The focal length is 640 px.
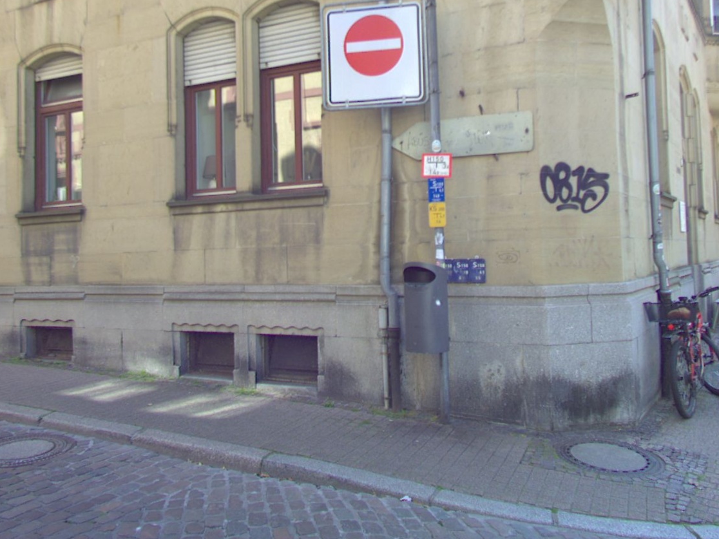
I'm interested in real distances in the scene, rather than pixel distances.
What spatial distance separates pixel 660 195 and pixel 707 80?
7205 mm

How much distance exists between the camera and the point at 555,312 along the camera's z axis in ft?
17.0

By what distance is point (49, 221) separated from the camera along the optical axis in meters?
7.50

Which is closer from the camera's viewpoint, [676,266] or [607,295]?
[607,295]

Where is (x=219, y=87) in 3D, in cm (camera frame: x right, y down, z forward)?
(-151, -192, 677)

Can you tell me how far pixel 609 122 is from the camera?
5.41 meters

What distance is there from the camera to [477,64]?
5414 mm

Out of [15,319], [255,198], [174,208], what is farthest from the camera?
[15,319]

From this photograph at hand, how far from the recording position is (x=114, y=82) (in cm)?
708

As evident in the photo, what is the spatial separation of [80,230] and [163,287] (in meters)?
1.41

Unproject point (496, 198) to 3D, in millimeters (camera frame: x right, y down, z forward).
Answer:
(1137, -582, 5366)

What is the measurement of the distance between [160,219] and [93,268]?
114cm

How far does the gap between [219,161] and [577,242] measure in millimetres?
3721

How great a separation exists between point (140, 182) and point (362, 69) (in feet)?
9.64

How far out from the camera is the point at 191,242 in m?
6.66

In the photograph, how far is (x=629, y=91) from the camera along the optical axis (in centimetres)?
567

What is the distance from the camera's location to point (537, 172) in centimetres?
522

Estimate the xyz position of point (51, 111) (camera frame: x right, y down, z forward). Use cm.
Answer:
(-388, -194, 782)

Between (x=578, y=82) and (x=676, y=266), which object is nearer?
(x=578, y=82)

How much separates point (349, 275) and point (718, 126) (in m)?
11.9

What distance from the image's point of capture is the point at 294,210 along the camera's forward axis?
618 cm

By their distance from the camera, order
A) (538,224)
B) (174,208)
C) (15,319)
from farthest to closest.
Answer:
1. (15,319)
2. (174,208)
3. (538,224)

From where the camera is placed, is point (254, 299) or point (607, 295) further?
point (254, 299)
